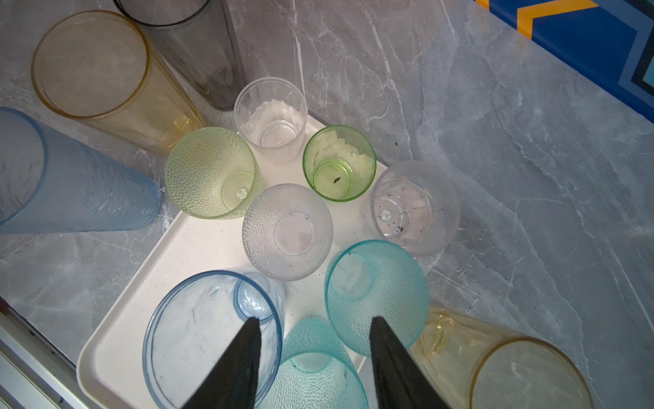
> Should a hand pushing the light blue tumbler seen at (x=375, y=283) toward the gripper rest on its left side, camera's view? Format: JSON
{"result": "no"}
> From the viewpoint of someone looking out from the camera, is the tray seen at (x=198, y=246) on their left or right? Format: JSON
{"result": "left"}
